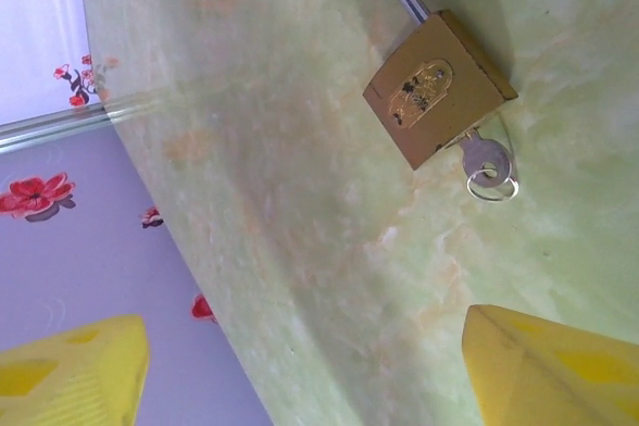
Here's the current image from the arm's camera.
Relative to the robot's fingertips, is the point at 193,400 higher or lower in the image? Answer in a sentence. The point at 193,400 is lower in the image.
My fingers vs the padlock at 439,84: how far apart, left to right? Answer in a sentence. Compared with the fingertips, the padlock at 439,84 sits off to the side by 4.8 cm right.
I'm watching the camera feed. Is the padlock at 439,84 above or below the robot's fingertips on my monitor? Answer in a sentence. The padlock at 439,84 appears above the robot's fingertips in the photo.
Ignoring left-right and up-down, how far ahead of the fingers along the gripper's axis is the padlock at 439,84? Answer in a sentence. In the pointing direction, the distance still to close between the jaws and the padlock at 439,84 is 7.6 cm.
